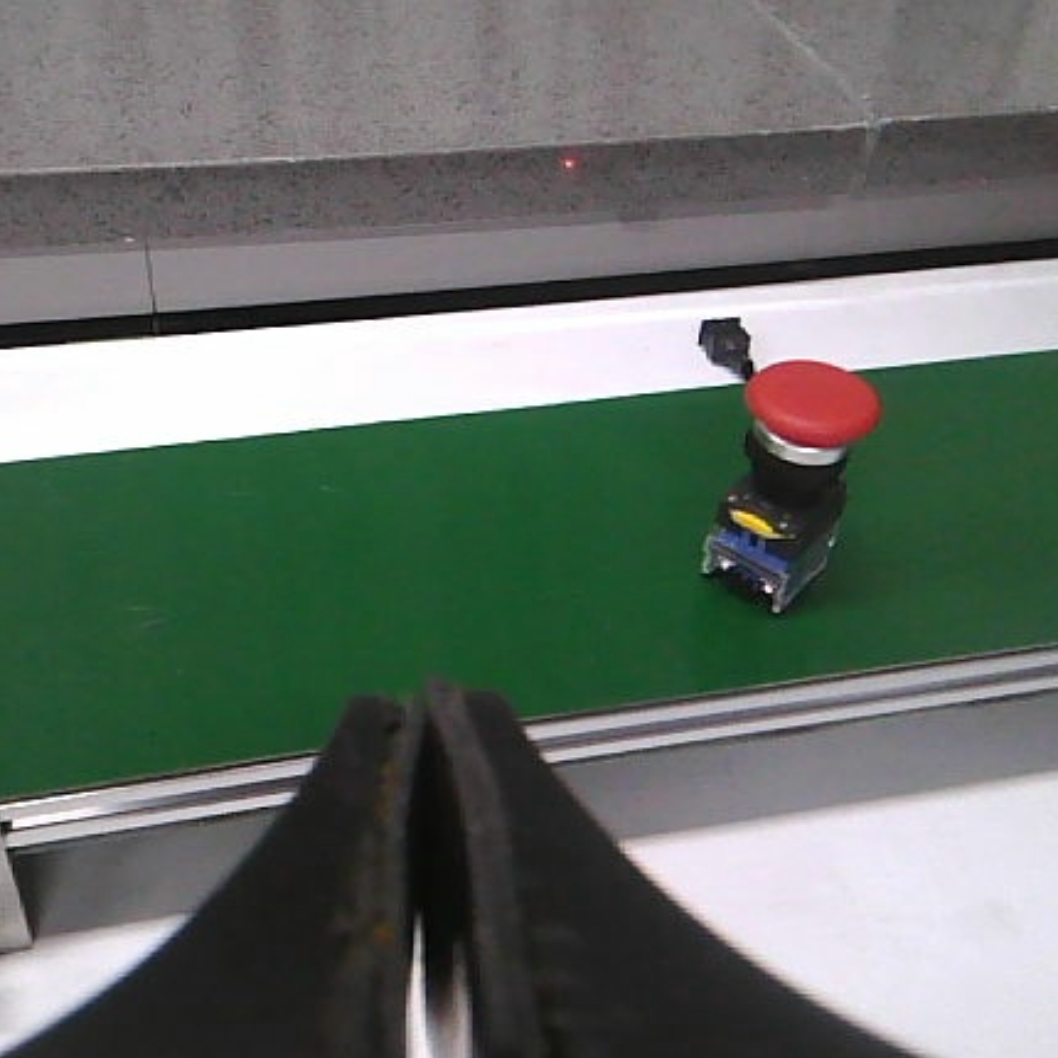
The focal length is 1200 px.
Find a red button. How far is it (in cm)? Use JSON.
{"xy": [815, 404], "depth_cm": 35.1}
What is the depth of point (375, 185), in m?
0.58
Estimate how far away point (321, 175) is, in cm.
57.7
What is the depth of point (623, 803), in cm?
42.2
